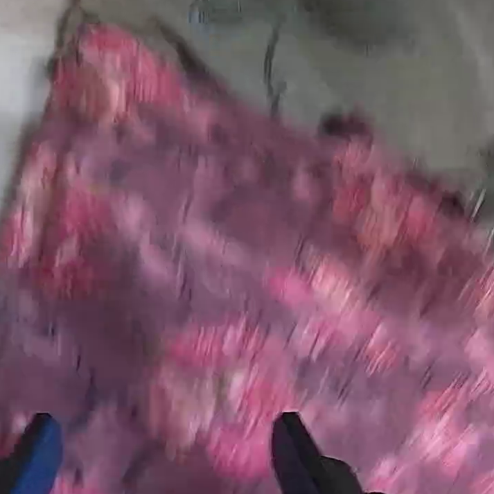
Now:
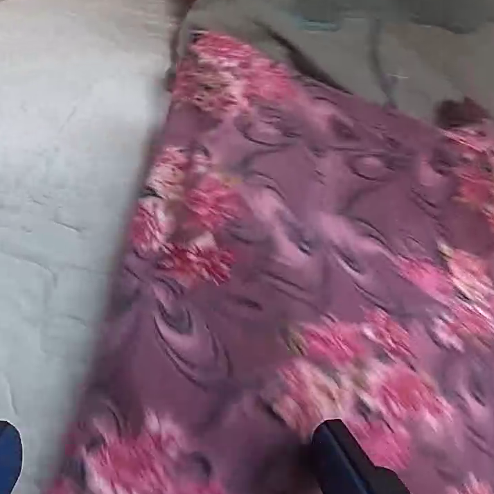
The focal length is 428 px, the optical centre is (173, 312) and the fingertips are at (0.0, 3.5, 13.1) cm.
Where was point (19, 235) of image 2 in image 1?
out of view
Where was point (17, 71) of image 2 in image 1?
out of view
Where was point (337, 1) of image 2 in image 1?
[241, 3]
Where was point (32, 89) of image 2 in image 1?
out of view
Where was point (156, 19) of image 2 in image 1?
out of view
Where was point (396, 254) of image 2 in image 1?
[259, 265]
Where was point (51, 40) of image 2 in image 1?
out of view
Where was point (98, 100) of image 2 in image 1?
out of view
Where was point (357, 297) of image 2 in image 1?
[218, 306]
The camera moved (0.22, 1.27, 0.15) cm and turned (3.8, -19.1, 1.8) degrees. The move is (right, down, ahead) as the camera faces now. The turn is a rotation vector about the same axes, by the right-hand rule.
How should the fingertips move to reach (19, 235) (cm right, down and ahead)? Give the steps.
Same point in image 1: out of view, so can't triangulate
Depth by eye ≈ 15.7 cm
Right of the camera ≈ -6.0 cm
Down from the camera ≈ -3.0 cm
From the fingertips = (right, down, depth) − fingertips = (-6.0, -3.0, 15.7) − (0.0, 3.5, 13.1) = (-6.0, -6.5, 2.6) cm
Would the fingertips close on that exact spot? no
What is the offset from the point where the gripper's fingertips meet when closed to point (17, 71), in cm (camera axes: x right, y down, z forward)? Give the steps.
Same point in image 1: out of view, so can't triangulate
Depth by eye ≈ 19.5 cm
Right of the camera ≈ -8.5 cm
Down from the camera ≈ -13.2 cm
From the fingertips = (right, down, depth) − fingertips = (-8.5, -13.2, 19.5) − (0.0, 3.5, 13.1) = (-8.5, -16.7, 6.4) cm
Would the fingertips close on that exact spot? no
